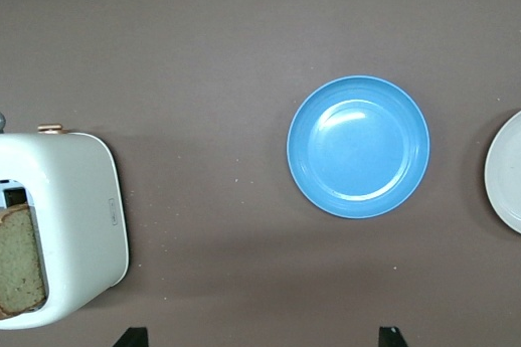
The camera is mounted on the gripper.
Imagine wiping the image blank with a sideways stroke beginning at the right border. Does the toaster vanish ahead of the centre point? No.
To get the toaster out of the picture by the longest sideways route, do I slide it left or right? Right.
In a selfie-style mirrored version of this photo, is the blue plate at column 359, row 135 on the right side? No.
